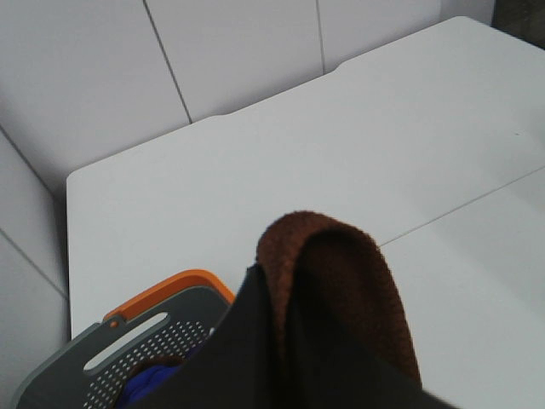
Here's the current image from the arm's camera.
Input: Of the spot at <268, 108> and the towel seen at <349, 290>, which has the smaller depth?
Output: the towel seen at <349, 290>
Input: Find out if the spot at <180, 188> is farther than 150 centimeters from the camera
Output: no
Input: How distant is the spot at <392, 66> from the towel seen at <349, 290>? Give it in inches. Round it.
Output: 44 inches
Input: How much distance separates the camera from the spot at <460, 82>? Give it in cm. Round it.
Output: 103 centimeters
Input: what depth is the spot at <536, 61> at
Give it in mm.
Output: 1032 millimeters
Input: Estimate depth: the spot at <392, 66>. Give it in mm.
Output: 1151 millimeters
